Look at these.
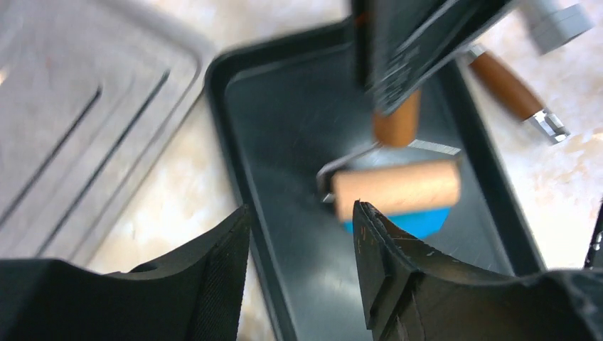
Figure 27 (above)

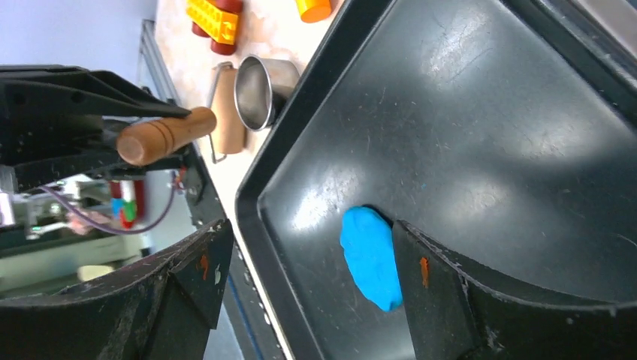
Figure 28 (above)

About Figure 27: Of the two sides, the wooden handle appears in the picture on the right.
